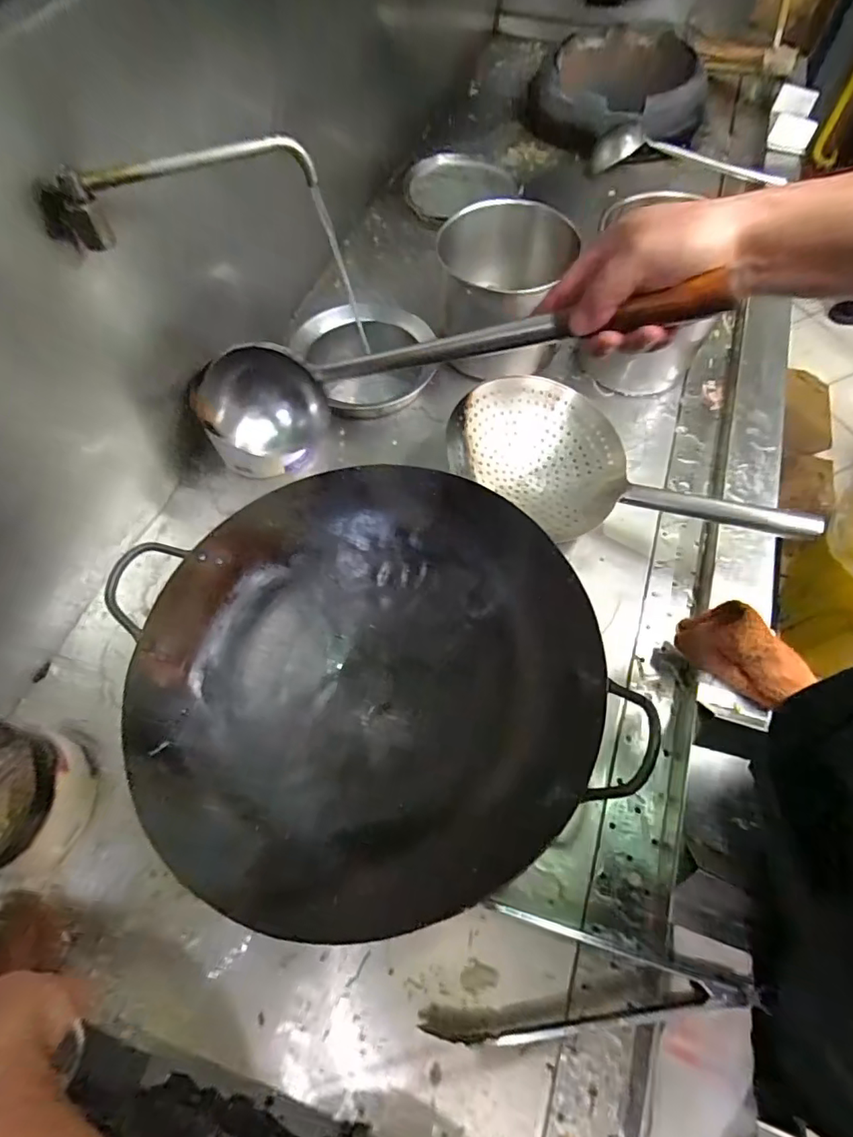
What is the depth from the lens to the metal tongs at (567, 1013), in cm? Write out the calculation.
Opposite edges: (486, 905), (752, 981)
True size parallel to the image plane ≈ 26.2 cm
Apparent size = √((752 - 486)² + (981 - 905)²) = 277 px
Focal length ≈ 520 px
Depth = focal length · true size / apparent size = 520 · 26.2 / 277 = 49.2 cm
